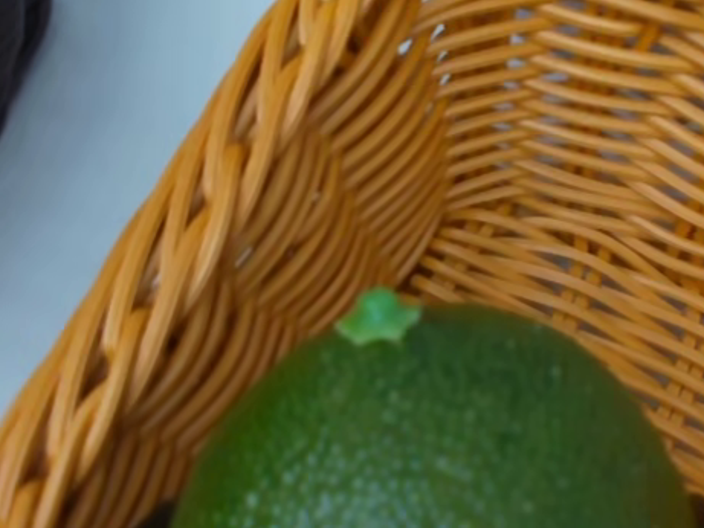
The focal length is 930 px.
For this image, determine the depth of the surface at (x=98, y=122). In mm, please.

Depth: 212 mm.

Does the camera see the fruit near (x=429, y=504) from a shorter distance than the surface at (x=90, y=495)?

Yes.

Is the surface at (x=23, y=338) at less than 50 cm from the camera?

Yes.

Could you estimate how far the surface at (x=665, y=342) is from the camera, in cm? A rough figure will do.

Close to 18 cm.

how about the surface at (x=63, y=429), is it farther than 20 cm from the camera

No.

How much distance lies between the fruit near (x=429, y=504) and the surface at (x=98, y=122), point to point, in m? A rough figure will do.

They're about 0.16 m apart.

